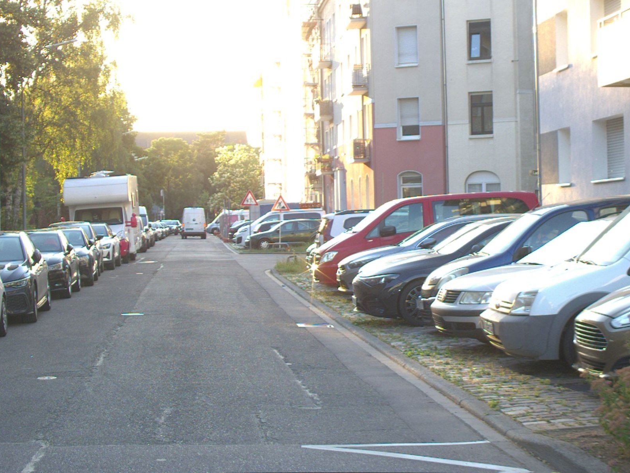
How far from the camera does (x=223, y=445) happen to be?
32.2ft

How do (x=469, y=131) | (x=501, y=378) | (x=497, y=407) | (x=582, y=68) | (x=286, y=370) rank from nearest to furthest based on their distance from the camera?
1. (x=497, y=407)
2. (x=501, y=378)
3. (x=286, y=370)
4. (x=582, y=68)
5. (x=469, y=131)

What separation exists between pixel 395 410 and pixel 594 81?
20643 mm

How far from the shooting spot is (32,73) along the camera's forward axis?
54652 millimetres

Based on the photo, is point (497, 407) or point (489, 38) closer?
point (497, 407)

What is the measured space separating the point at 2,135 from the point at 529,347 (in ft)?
113

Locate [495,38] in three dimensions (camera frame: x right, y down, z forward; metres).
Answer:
(8.60, -9.38, 64.08)

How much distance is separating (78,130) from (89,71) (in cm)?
539

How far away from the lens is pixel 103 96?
61.6 metres

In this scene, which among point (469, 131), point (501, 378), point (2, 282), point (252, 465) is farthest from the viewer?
point (469, 131)

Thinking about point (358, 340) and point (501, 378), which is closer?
point (501, 378)

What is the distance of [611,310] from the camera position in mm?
10868

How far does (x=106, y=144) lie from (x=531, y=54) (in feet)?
66.5

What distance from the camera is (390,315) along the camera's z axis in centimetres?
1921

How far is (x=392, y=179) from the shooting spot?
217ft

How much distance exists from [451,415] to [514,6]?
54076 millimetres

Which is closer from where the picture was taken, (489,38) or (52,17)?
(52,17)

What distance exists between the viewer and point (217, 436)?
10.1 m

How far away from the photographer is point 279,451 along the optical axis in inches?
382

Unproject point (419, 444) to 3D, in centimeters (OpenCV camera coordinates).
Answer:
(76, 151, 987)

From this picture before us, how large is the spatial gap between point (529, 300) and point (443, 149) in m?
52.5

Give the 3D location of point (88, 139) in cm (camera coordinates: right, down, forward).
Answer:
(-1002, -426, 5969)

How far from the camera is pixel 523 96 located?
63.3m
